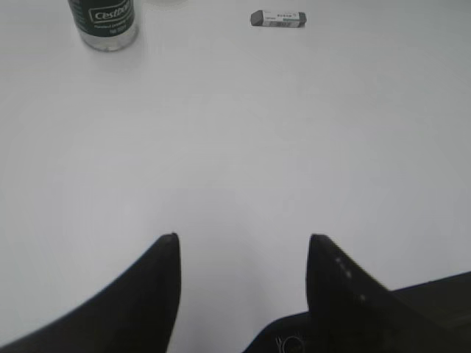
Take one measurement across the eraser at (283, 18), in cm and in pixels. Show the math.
Physical size ≈ 6.7 cm
Opposite edges: (250, 17), (306, 20)
Size in the image = √((306 - 250)² + (20 - 17)²) = 56 px
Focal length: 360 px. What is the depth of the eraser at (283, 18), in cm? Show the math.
Distance from the camera = focal length × physical size / size in the image = 360 × 6.7 / 56 = 43.1 cm
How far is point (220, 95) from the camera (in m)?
0.385
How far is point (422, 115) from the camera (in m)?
0.424
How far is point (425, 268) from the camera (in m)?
0.358
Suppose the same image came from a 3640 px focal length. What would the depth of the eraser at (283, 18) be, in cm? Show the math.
Distance from the camera = focal length × physical size / size in the image = 3640 × 6.7 / 56 = 435.5 cm
